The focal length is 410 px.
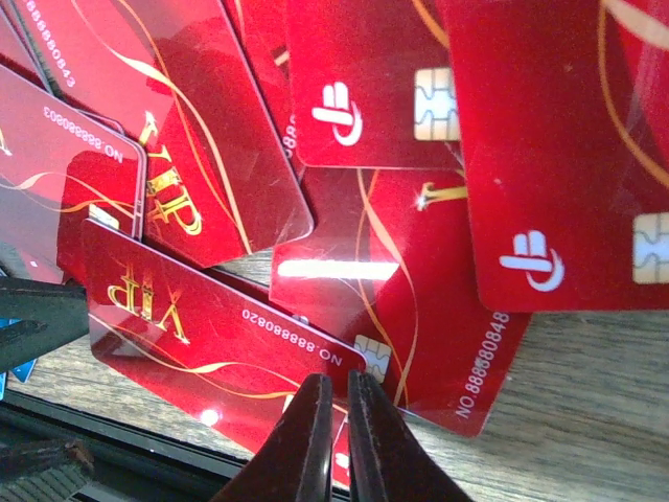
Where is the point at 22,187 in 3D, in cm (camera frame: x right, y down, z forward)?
(-9.2, -1.9, 12.0)

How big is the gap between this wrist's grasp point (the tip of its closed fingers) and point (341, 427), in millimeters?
9

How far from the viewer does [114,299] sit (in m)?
0.121

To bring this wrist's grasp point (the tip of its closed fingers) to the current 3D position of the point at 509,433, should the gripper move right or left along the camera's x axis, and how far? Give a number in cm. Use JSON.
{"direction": "right", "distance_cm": 3.5}

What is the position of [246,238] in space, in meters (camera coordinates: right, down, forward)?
(-0.020, -0.003, 0.092)

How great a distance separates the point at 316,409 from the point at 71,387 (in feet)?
0.449

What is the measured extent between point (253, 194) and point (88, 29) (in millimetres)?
53

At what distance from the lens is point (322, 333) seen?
0.094m

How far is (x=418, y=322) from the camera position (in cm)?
8.2

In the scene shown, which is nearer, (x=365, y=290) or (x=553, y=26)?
(x=553, y=26)

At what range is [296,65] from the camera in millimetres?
72

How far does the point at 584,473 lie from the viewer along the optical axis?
0.080 metres

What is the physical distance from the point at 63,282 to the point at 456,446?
127mm

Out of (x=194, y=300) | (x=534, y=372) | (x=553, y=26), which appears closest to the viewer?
(x=553, y=26)

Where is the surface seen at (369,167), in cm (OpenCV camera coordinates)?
(0.7, -1.5, 7.4)

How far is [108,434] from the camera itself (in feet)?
0.546

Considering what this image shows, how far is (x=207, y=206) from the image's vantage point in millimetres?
94

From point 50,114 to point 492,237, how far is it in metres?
0.109

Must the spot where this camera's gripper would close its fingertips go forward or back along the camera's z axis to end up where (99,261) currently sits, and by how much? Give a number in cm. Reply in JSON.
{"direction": "forward", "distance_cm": 2.1}

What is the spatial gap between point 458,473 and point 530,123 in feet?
0.256

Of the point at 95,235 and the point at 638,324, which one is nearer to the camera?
the point at 638,324

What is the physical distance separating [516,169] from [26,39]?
0.117 meters

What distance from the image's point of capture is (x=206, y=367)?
11.6cm

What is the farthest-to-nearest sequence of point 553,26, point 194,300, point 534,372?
point 194,300 > point 534,372 > point 553,26

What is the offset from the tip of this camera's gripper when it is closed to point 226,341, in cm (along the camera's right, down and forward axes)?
(-3.0, -1.0, 1.3)

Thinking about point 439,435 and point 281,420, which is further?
point 439,435

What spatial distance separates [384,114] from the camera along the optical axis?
68mm
